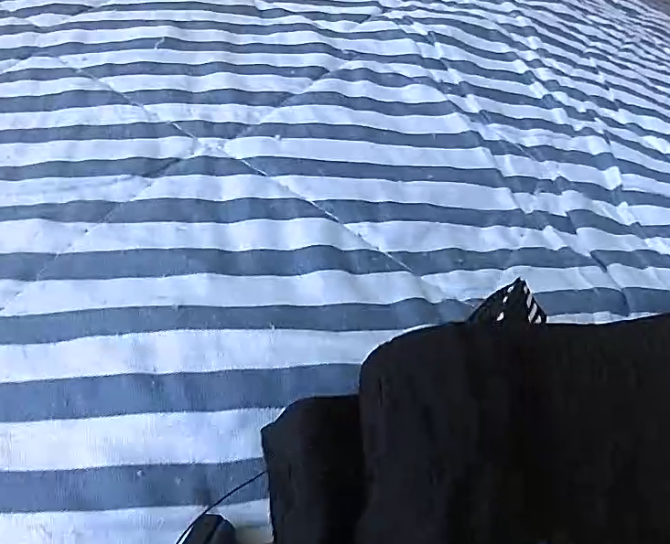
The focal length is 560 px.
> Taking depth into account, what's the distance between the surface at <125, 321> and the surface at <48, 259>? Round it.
3 centimetres
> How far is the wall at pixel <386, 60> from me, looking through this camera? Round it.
The camera can't see the wall from here.
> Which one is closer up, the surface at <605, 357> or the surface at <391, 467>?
The surface at <391, 467>
